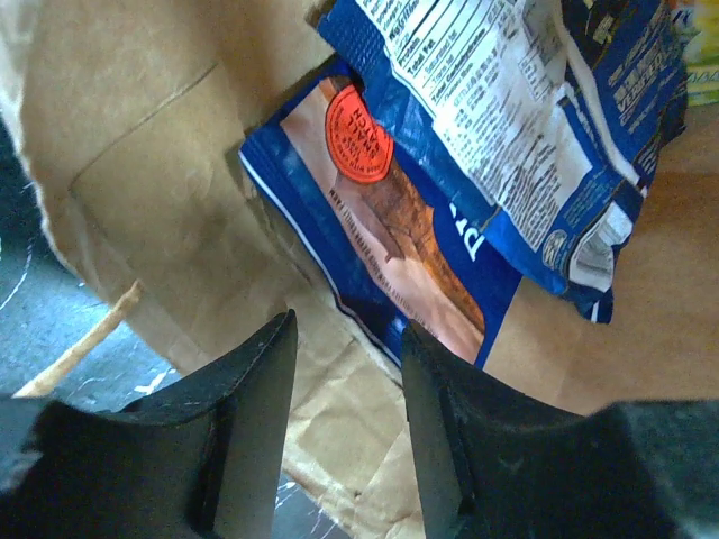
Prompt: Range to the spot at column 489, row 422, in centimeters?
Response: 6.2 centimeters, roughly.

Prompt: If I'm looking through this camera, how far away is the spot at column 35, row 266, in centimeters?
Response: Its depth is about 14.3 centimeters.

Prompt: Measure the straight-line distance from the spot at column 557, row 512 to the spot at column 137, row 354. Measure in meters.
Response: Just about 0.168 meters.

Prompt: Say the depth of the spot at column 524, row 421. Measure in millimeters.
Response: Estimated at 65 millimeters.

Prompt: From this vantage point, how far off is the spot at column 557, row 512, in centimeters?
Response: Around 4.3 centimeters.

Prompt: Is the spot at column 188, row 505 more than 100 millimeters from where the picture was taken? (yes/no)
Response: No

